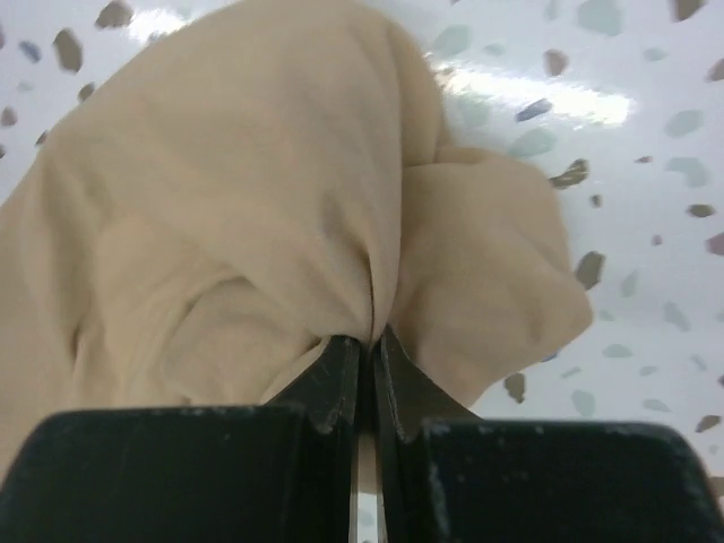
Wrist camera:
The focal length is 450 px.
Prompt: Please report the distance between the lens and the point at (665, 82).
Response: ~18.4 centimeters

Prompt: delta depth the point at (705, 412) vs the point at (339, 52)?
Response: ~6.8 centimeters

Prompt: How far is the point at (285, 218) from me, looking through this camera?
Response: ~15.3 centimeters

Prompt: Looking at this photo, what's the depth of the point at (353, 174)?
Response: ~15.1 centimeters

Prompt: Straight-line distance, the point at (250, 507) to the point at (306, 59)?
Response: ~15.9 centimeters

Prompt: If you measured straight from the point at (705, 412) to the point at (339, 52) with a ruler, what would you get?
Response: ~24.7 centimeters

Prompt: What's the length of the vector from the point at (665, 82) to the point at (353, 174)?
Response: ~14.2 centimeters

